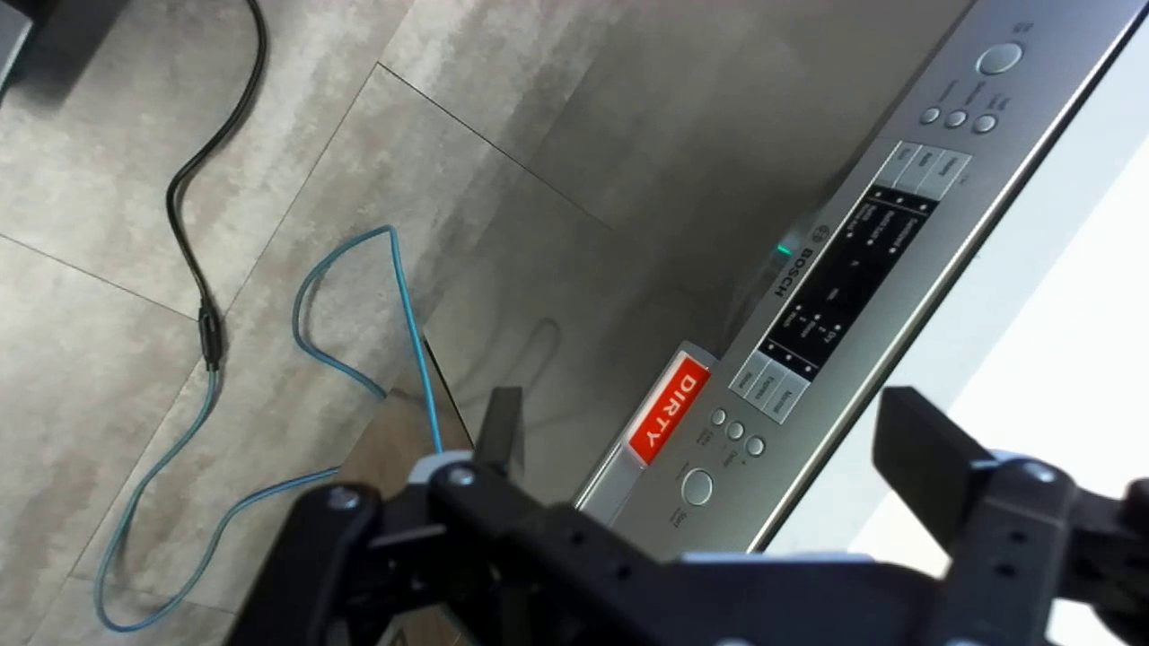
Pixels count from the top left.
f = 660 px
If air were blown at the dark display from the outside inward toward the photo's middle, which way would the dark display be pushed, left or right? Left.
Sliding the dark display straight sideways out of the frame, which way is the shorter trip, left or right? Right.
